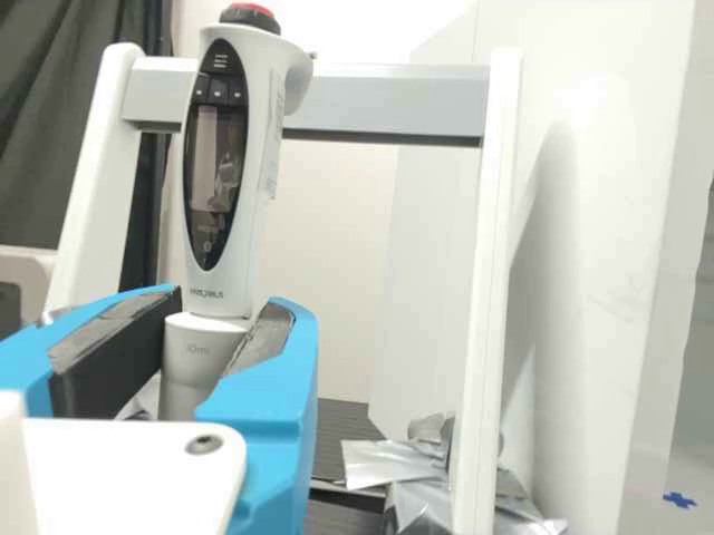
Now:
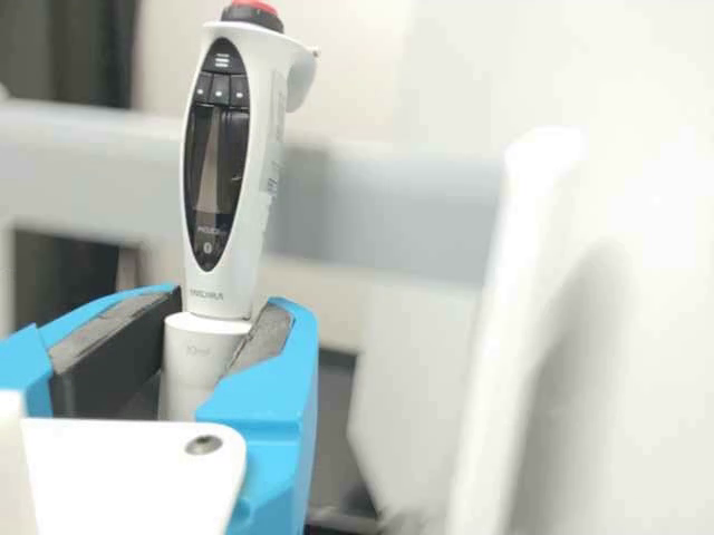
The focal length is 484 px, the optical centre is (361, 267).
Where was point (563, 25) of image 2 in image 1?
[505, 24]
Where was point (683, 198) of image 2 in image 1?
[584, 75]
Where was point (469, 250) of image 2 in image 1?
[460, 108]
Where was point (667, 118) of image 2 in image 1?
[569, 40]
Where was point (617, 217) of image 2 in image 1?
[551, 108]
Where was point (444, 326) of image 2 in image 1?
[442, 254]
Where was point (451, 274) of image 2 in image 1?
[450, 125]
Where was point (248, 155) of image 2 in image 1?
moved
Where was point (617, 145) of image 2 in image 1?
[544, 69]
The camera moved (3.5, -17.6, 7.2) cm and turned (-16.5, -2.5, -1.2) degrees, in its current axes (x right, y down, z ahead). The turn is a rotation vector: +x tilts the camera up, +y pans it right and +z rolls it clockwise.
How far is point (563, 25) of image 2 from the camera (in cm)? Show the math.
In image 1: (505, 24)
Lens distortion: small
With the camera's turn undone = (505, 24) rotated by (16.5, 2.5, 1.2) degrees = (572, -189)
Shift in y = -189 − 25 = -214 px
Pixels from centre = -189 − 267 = -456 px
Depth = (focal length × move down − pixels from centre × move ahead) / shift = (484 × (-17.6) − (-456) × 7.2) / (-214) = (-8518.4 − (-3283.2)) / (-214) = -5235.2 / (-214) = 24.5 cm
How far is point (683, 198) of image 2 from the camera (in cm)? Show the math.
In image 1: (584, 75)
Lens distortion: small
With the camera's turn undone = (584, 75) rotated by (16.5, 2.5, 1.2) degrees = (661, -114)
Shift in y = -114 − 198 = -312 px
Pixels from centre = -114 − 267 = -381 px
Depth = (focal length × move down − pixels from centre × move ahead) / shift = (484 × (-17.6) − (-381) × 7.2) / (-312) = (-8518.4 − (-2743.2)) / (-312) = -5775.2 / (-312) = 18.5 cm
